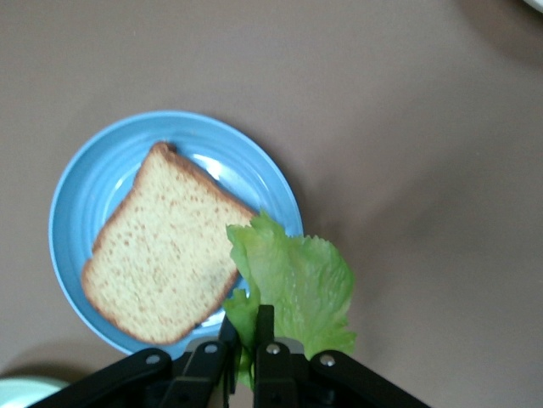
### Measure the green lettuce leaf @ <293, 284> to the point at <363, 394>, straight line.
(A) 131 mm
(B) 75 mm
(C) 43 mm
(B) 75 mm

### Depth order question: does the point at <193, 282> come after the green lettuce leaf @ <293, 284> going away from the camera?
(A) Yes
(B) No
(A) Yes

### which one is more distant the point at <517, 169> or the point at <16, 339>
(A) the point at <517, 169>
(B) the point at <16, 339>
(B) the point at <16, 339>

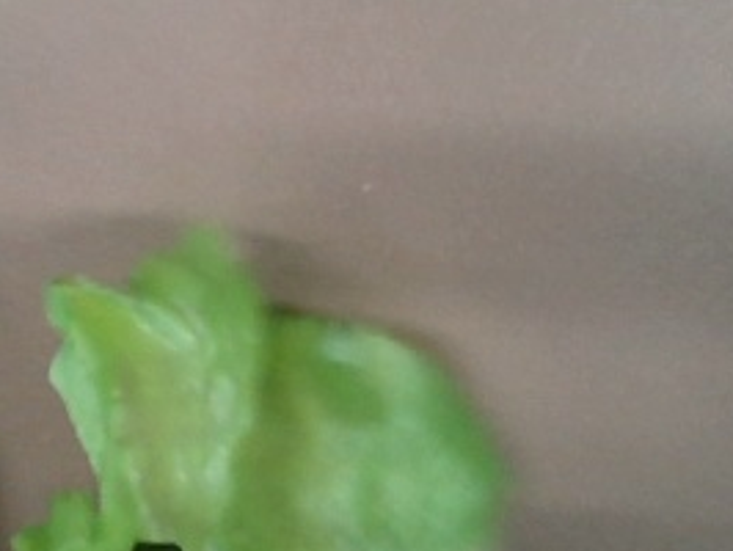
### Measure the point at <643, 376> to the ruffled green lettuce leaf @ <285, 466>, straight line.
(A) 65 mm
(B) 32 mm
(A) 65 mm

